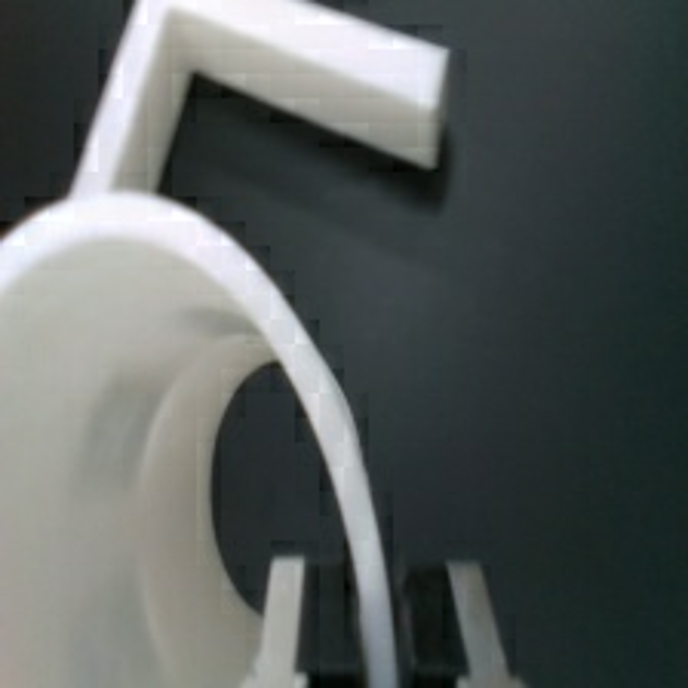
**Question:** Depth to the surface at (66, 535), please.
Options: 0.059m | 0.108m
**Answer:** 0.108m

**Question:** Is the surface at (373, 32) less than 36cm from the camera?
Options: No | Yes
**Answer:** Yes

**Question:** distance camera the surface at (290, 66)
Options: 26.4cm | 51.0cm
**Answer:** 26.4cm

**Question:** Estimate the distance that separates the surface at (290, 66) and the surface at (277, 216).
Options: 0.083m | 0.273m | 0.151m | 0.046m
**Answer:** 0.046m

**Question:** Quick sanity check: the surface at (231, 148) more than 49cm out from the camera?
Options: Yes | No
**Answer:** No

